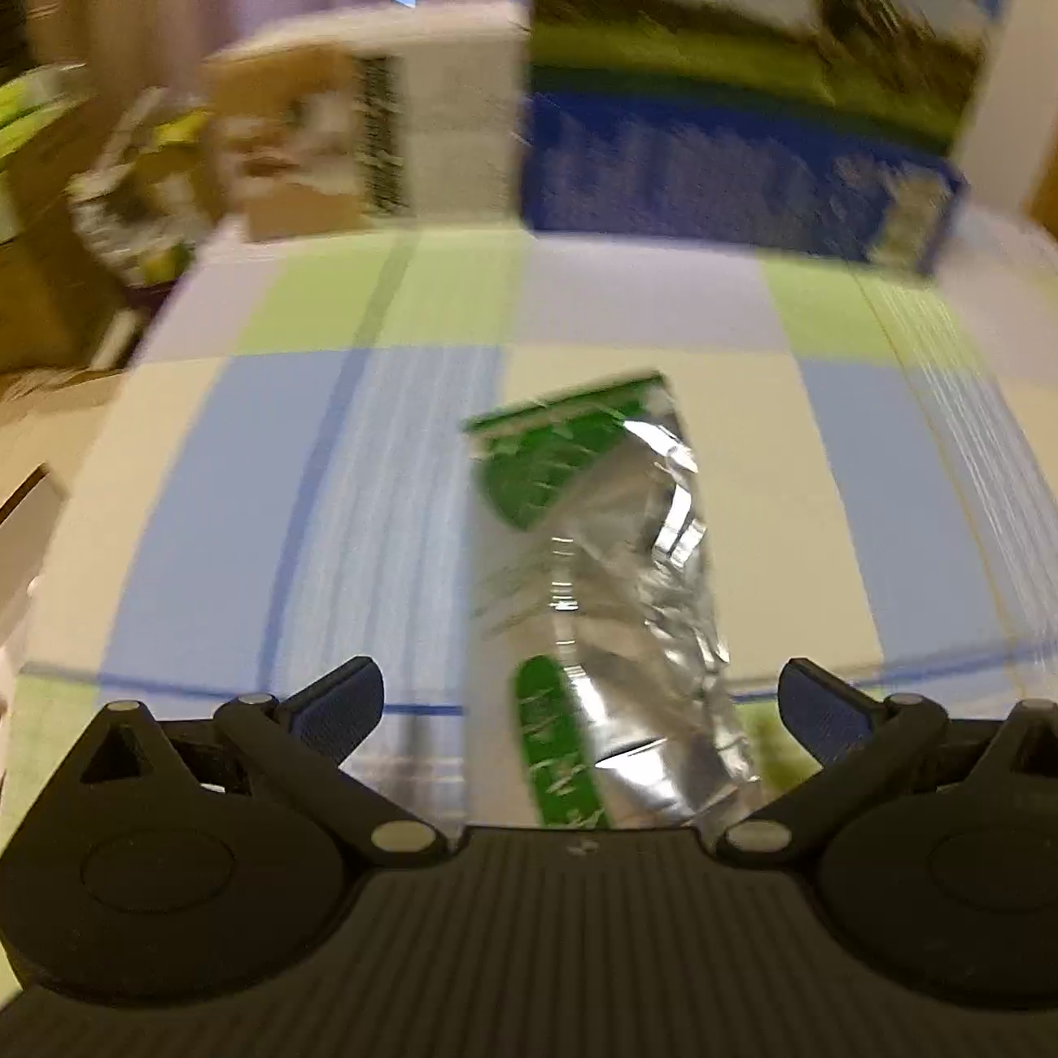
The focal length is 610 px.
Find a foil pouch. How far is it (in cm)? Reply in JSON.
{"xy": [596, 637], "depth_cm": 13.8}
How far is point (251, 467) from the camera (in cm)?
22.6
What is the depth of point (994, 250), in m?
0.424
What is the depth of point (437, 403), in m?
0.253
